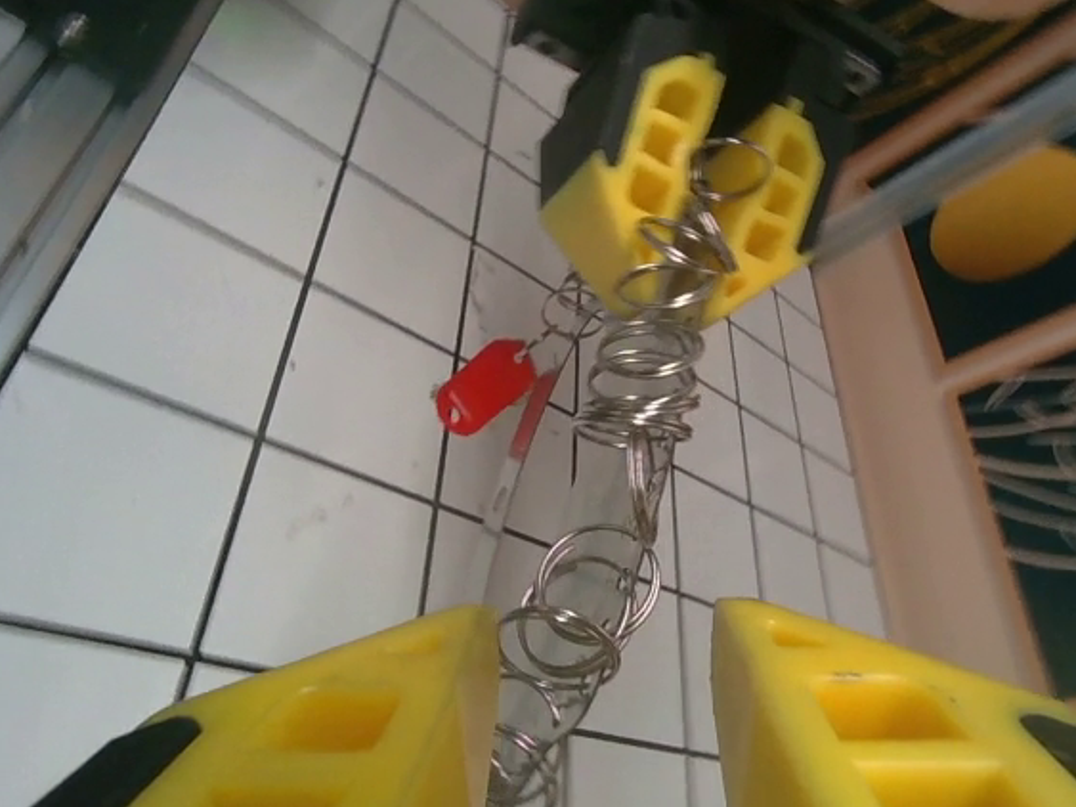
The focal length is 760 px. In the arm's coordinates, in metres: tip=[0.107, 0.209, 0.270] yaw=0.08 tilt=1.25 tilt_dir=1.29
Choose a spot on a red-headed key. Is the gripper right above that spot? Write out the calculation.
Red-headed key: pixel (486, 387)
Going straight down, the gripper lands: below the image
Offset right in the image ≈ 0.158 m
Offset up in the image ≈ 0.236 m
Image right, in the arm's axes = (cos(yaw), sin(yaw)) = (cos(0.08), sin(0.08)) = (0.997, 0.080)
Image up, in the arm's axes = (-sin(yaw), cos(yaw)) = (-0.080, 0.997)
Move = offset right × image right + offset up × image up = 0.158 × (0.997, 0.080) + 0.236 × (-0.080, 0.997) = (0.139, 0.248) m
Target = tip + move = (0.107, 0.209) + (0.139, 0.248) = (0.246, 0.457) m
Length of the move = √(0.139² + 0.248²) = 0.284 m
Lined up (within 0.02 m)? 0.284 ≥ 0.02, so no
